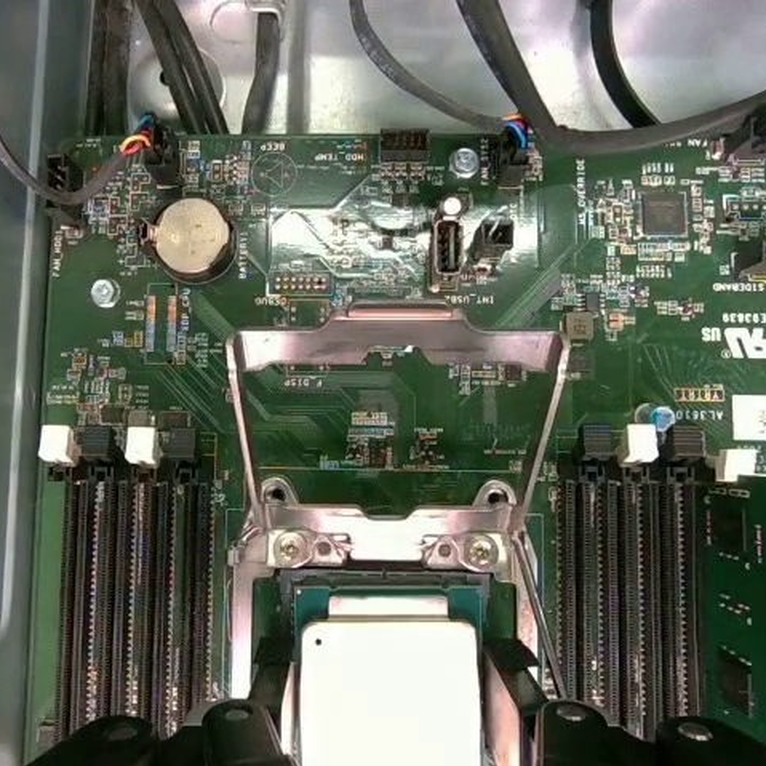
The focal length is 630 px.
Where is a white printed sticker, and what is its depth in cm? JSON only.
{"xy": [758, 419], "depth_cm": 15.9}
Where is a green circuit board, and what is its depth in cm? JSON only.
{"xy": [390, 402], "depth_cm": 16.3}
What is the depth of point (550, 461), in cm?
15.9
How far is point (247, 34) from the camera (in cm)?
19.2
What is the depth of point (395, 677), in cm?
14.2
